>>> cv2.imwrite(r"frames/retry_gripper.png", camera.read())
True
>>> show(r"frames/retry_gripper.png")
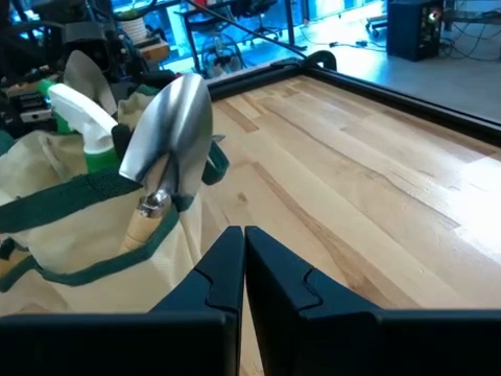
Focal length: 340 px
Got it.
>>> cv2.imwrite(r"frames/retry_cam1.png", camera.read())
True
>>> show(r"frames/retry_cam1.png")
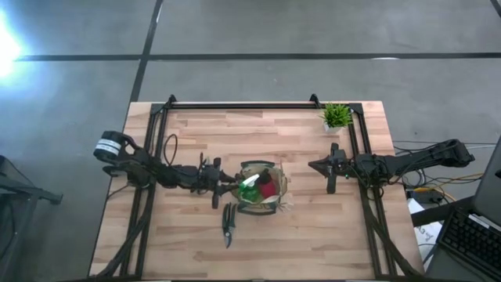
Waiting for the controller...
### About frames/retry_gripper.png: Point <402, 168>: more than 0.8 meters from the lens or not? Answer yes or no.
no

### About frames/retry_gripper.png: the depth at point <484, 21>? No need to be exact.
The camera is 3.0 meters from point <484, 21>.

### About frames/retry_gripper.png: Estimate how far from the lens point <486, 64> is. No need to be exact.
Close to 2.9 meters.

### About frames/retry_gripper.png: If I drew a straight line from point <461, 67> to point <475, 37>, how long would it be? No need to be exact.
0.5 meters

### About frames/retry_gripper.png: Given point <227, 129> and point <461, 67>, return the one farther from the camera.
I think point <461, 67>.

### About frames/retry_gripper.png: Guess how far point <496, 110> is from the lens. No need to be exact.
Point <496, 110> sits about 2.3 meters away.

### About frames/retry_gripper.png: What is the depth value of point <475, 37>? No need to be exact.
3.2 meters from the camera.

